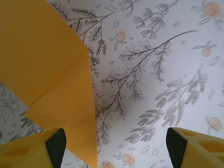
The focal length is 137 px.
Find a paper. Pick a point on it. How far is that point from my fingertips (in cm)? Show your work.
Where the fingertips would meet: at (115, 134), depth ≈ 9.4 cm
Paper: at (52, 70), depth ≈ 14.1 cm
Ahead = object depth - fingertip depth = 14.1 - 9.4 = 4.7 cm
Right of the fingertips ≈ -6.5 cm
Down from the fingertips ≈ -4.9 cm
Straight-line distance = sqrt(ahead^2 + right^2 + down^2) = sqrt(4.7^2 + (-6.5)^2 + (-4.9)^2) = 9.4 cm
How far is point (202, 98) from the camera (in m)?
0.141
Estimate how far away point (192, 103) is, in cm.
14.2
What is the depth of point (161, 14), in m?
0.138
